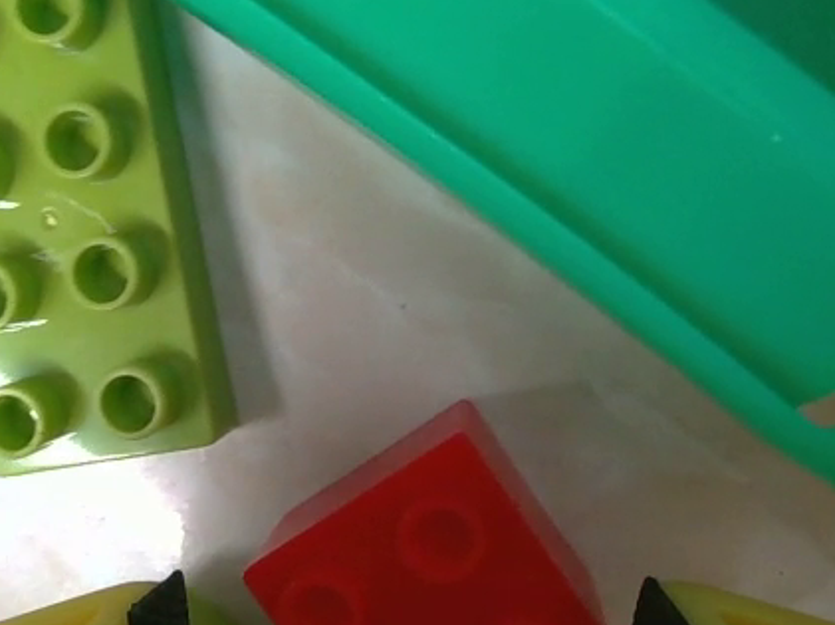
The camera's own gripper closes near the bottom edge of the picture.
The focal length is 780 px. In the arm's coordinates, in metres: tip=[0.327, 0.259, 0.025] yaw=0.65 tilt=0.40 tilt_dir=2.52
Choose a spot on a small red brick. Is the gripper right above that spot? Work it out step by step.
Small red brick: at (433, 586)
Where the gripper would land: (408, 620)
Gap right in the picture ≈ 0.003 m
Gap up in the picture ≈ 0.006 m
Picture right, in the arm's axes = (cos(yaw), sin(yaw)) = (cos(0.65), sin(0.65)) = (0.796, 0.605)
Picture up, in the arm's axes = (-sin(yaw), cos(yaw)) = (-0.605, 0.796)
Move = gap right * picture right + gap up * picture up = 0.003 * (0.796, 0.605) + 0.006 * (-0.605, 0.796) = (-0.001, 0.007) m
Goal = tip + move = (0.327, 0.259) + (-0.001, 0.007) = (0.326, 0.266) m
Length of the move = sqrt((-0.001)^2 + 0.007^2) = 0.007 m
Lined up (within 0.02 m)? 0.007 < 0.02, so yes
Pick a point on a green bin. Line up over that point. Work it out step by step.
Green bin: at (601, 80)
Where the gripper would land: (408, 620)
Gap right in the picture ≈ 0.018 m
Gap up in the picture ≈ 0.055 m
Picture right, in the arm's axes = (cos(yaw), sin(yaw)) = (cos(0.65), sin(0.65)) = (0.796, 0.605)
Picture up, in the arm's axes = (-sin(yaw), cos(yaw)) = (-0.605, 0.796)
Move = gap right * picture right + gap up * picture up = 0.018 * (0.796, 0.605) + 0.055 * (-0.605, 0.796) = (-0.019, 0.055) m
Goal = tip + move = (0.327, 0.259) + (-0.019, 0.055) = (0.308, 0.314) m
Length of the move = sqrt((-0.019)^2 + 0.055^2) = 0.058 m
Lined up already (within 0.02 m)? 0.058 >= 0.02, so no
